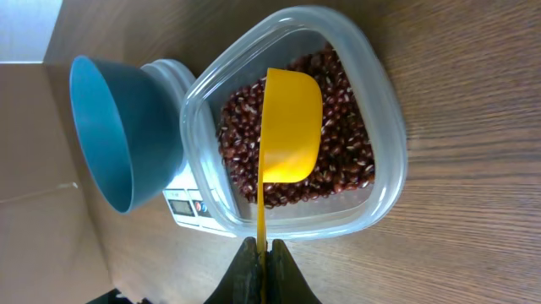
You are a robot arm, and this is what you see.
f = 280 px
> Relative to my gripper, is the white scale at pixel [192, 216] on the left or the right?
Left.
> find the forward offset of the white scale from the fingertips along the gripper's pointing direction
Roughly 22.9 centimetres.
